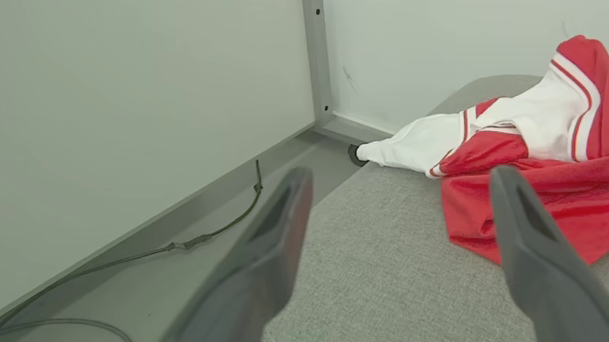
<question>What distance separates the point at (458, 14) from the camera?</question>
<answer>72.0cm or so.</answer>
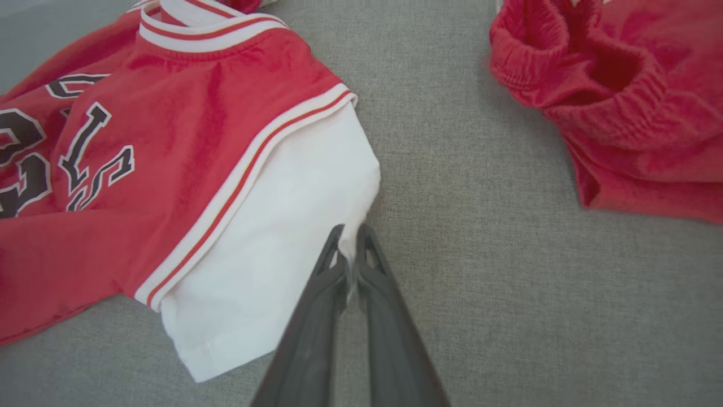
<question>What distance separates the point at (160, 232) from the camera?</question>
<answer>14.5cm or so.</answer>
